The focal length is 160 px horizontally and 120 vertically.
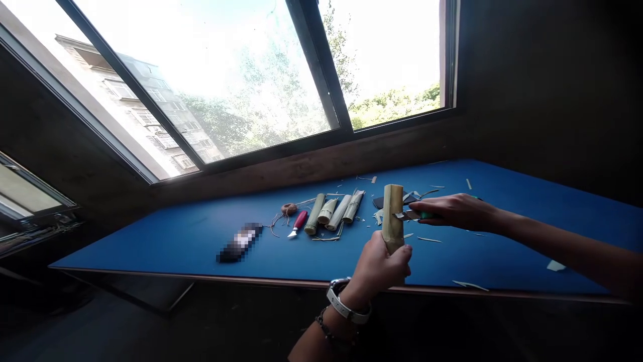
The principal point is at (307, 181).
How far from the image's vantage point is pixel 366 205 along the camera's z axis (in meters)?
0.515

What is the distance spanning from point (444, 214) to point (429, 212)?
0.020 metres

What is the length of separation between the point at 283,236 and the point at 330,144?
1.921 ft

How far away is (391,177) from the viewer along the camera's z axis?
678mm

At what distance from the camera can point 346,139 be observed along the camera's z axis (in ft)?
2.461

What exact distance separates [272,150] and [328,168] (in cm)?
33.0

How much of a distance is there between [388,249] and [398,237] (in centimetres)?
2.9

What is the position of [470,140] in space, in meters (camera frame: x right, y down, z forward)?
(0.650, -0.216, 0.629)

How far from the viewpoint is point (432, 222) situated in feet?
0.822

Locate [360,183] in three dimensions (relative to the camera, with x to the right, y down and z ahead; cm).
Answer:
(23.3, 1.5, 69.9)

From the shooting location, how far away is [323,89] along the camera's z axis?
666 mm

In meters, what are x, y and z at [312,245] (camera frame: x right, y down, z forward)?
(0.012, 0.224, 0.412)

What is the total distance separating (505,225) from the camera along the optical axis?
0.220 meters

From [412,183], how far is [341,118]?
0.469 meters

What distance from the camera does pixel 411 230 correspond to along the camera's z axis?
14.72 inches

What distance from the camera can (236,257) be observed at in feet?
1.534

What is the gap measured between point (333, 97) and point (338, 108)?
0.063 m

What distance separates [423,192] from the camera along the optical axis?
498 mm
